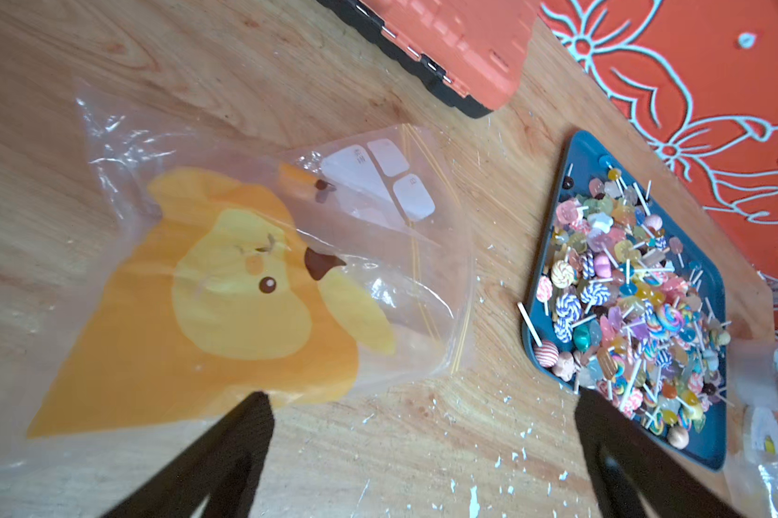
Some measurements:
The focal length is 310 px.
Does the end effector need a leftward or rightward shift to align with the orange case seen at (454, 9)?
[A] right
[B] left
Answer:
[A] right
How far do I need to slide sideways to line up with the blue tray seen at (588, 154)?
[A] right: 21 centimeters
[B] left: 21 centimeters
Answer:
[A] right: 21 centimeters
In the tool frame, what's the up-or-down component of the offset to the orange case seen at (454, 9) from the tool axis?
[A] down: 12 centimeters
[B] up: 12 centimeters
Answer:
[B] up: 12 centimeters
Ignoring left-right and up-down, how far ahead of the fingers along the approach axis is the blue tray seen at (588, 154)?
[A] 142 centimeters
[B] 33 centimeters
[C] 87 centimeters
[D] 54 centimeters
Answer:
[B] 33 centimeters
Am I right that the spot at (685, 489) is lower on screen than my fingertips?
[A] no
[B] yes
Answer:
[B] yes
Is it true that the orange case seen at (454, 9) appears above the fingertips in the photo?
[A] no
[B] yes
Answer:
[B] yes
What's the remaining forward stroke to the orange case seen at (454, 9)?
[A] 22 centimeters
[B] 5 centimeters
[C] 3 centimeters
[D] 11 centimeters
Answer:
[A] 22 centimeters
